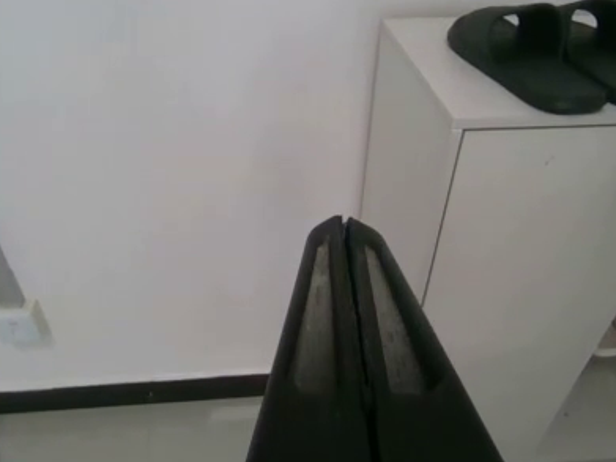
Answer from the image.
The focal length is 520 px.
real distance pixel 68,190 to pixel 129,369 (centimetres) ... 41.4
sensor-to-pixel 77,431 distance (centimetres) ... 99.7
cabinet position in the image ... 541,283
